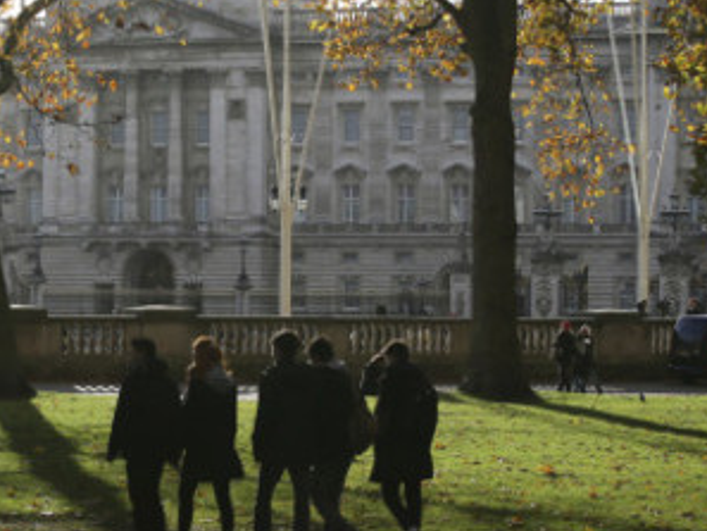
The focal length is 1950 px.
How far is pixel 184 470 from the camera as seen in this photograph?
48.0 ft

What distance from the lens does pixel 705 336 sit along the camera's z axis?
4410 centimetres

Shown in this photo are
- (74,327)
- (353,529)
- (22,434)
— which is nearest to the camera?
(353,529)

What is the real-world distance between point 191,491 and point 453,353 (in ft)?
86.6

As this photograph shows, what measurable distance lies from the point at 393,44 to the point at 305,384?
20715 millimetres

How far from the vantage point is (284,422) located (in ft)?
47.8

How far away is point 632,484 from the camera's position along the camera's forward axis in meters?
20.4

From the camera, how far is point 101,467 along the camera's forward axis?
20.8 metres

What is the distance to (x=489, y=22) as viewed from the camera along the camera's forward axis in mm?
30728

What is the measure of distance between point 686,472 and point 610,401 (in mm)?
12183

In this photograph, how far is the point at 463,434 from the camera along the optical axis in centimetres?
2512

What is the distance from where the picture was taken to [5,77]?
28.7m

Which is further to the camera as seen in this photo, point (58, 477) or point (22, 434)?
point (22, 434)

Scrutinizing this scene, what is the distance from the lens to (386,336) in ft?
131

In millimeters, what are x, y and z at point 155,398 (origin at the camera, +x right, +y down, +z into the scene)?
(-1467, 992, 14411)

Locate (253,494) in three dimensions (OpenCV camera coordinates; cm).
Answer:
(-99, 226, 1923)

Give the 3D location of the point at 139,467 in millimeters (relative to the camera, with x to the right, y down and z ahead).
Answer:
(-1595, 1509, 14442)

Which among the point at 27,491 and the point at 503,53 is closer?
the point at 27,491

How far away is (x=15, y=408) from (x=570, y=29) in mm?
9589

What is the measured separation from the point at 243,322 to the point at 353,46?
26.6 ft

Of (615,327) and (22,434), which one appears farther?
(615,327)

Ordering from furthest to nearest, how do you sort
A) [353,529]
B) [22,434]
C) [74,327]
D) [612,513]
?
[74,327]
[22,434]
[612,513]
[353,529]

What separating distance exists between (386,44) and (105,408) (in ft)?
31.4
